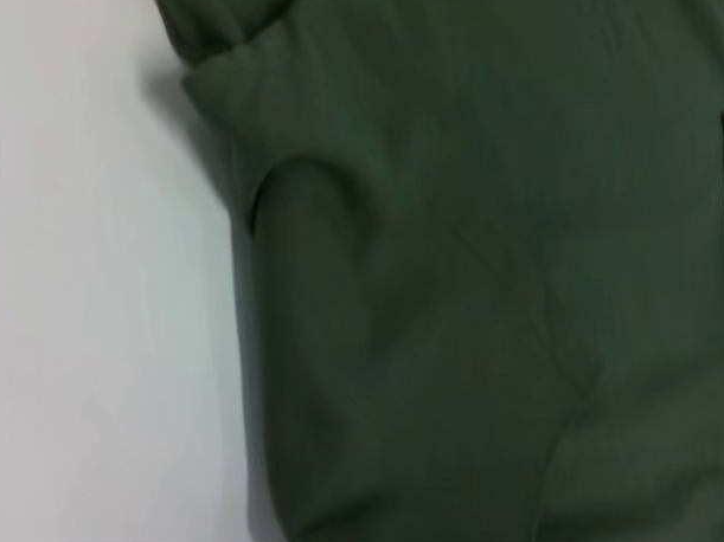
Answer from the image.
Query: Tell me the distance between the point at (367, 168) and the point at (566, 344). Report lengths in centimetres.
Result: Looks like 13.3cm.
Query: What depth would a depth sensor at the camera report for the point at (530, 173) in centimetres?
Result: Its depth is about 31.0cm.
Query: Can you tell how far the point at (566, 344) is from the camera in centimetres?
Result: Around 30.0cm.
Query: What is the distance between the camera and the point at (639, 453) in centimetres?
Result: I'd estimate 32.4cm.
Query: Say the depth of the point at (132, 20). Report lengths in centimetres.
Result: Around 19.7cm.
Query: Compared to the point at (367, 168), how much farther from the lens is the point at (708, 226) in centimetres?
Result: by 20.3cm
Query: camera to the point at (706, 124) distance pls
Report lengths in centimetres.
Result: I'd say 44.4cm.
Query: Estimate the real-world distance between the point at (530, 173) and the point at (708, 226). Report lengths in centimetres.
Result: Somewhere around 16.8cm.
